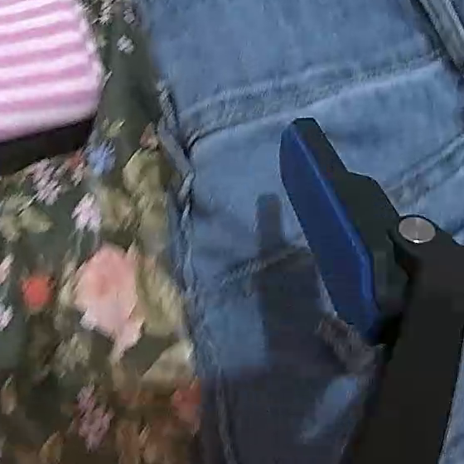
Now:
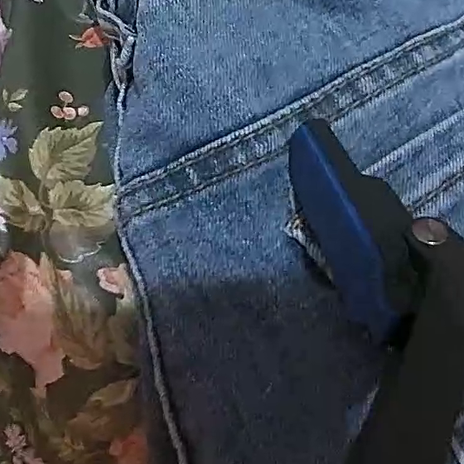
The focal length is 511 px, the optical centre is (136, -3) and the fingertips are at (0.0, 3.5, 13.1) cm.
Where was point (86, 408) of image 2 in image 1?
[156, 364]
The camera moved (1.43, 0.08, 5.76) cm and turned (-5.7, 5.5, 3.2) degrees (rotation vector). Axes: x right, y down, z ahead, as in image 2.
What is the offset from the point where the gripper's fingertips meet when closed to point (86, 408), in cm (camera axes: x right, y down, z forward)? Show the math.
In image 1: (156, 364)
Lens distortion: too large to triangulate
Depth by eye ≈ 12.1 cm
Right of the camera ≈ -1.6 cm
Down from the camera ≈ 12.9 cm
From the fingertips = (right, down, depth) − fingertips = (-1.6, 12.9, 12.1) − (0.0, 3.5, 13.1) = (-1.6, 9.4, -1.0) cm
Would the fingertips close on that exact spot? no
